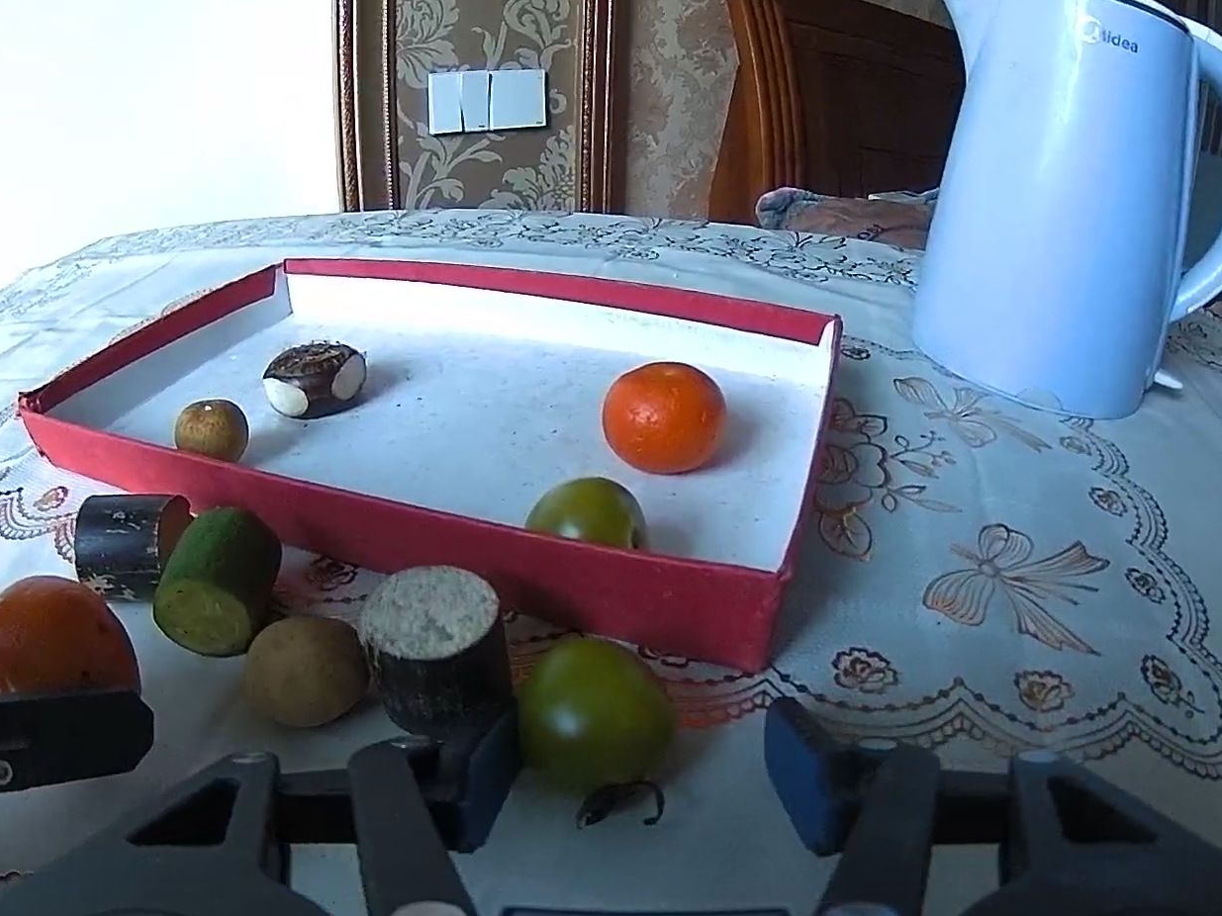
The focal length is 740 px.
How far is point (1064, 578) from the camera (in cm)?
22.0
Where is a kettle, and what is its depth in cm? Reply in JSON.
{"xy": [1054, 281], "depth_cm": 31.4}
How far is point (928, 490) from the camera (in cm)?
26.3
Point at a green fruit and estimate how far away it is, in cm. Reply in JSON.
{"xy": [598, 723], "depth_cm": 14.0}
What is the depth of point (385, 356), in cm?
33.9
